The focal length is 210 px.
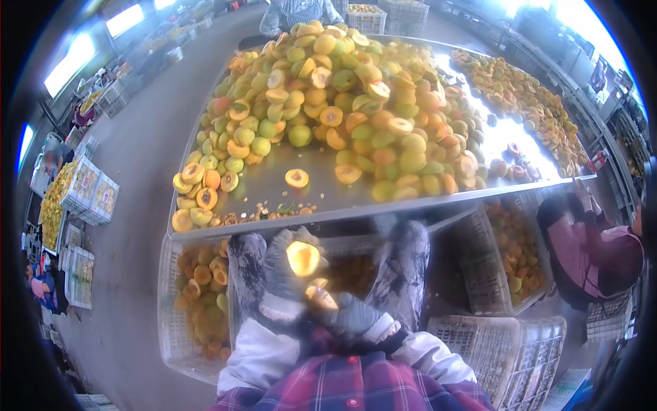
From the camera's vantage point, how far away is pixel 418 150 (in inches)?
18.20

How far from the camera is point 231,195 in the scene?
55.8cm

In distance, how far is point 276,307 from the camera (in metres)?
0.297

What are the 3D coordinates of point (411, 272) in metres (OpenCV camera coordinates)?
(0.155, 0.128, 0.417)

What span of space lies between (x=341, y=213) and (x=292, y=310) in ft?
0.755

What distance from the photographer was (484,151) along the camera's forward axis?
0.584 m

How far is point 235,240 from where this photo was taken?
48.3cm

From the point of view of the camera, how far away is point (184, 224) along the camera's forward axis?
45.3 cm

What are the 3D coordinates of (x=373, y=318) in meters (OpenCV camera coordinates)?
(0.058, 0.175, 0.315)

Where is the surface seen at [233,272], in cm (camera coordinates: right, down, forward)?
(-26.6, 15.1, 47.1)

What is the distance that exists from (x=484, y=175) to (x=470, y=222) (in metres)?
0.279

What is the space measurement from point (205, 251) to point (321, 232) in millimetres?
486

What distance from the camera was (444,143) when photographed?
48.9 cm

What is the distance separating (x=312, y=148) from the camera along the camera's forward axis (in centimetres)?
60.4

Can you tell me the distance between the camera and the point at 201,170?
47.7 centimetres

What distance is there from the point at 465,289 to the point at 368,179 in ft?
2.313
